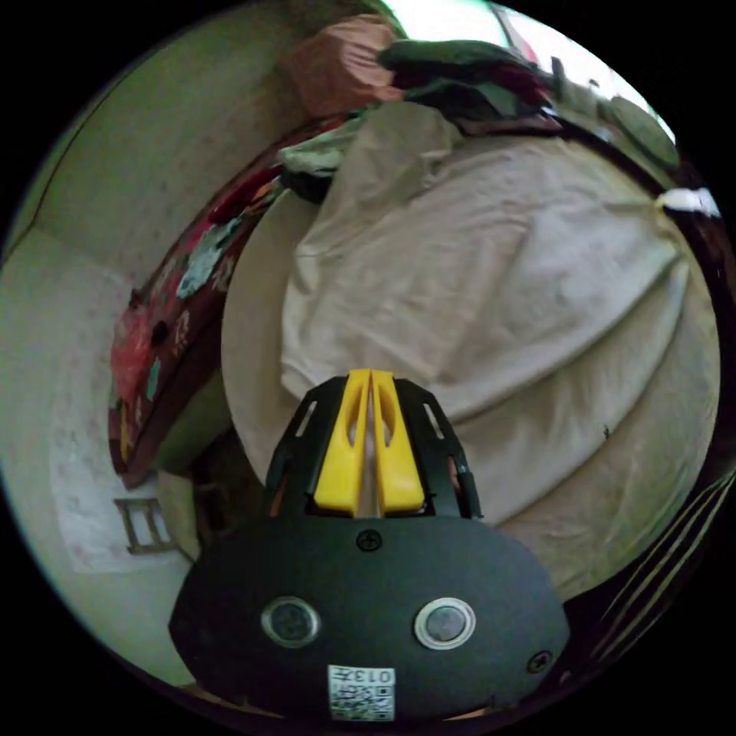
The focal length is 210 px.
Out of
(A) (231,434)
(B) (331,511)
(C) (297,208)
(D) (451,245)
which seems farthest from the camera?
(A) (231,434)

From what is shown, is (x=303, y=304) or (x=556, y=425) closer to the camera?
(x=556, y=425)

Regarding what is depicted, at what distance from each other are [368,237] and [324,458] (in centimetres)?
25.6

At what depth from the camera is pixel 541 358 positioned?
0.420ft

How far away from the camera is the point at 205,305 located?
1.523 feet

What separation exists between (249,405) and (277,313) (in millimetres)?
122

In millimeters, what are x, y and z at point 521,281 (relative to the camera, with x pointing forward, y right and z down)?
(148, 129, -79)

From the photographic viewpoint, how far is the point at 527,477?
0.414 feet

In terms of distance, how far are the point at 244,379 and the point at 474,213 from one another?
1.159 ft

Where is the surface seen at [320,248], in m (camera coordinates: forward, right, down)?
(0.249, -0.066, -0.164)

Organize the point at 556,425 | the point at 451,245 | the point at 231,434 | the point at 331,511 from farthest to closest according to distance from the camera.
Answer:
1. the point at 231,434
2. the point at 451,245
3. the point at 556,425
4. the point at 331,511

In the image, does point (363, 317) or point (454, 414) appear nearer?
point (454, 414)

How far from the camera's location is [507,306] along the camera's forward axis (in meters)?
0.150

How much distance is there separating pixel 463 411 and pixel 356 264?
193 mm

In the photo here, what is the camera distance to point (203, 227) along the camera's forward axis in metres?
0.744

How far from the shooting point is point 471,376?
0.502 ft

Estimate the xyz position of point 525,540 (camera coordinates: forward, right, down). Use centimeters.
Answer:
(11.6, 12.7, 13.7)

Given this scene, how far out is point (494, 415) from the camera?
0.484 feet

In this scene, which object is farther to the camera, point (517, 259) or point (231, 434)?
point (231, 434)

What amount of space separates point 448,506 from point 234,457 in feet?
4.363

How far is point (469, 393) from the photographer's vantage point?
14.9 centimetres

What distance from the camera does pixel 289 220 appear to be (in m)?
0.321

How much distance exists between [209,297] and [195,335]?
4.49 inches
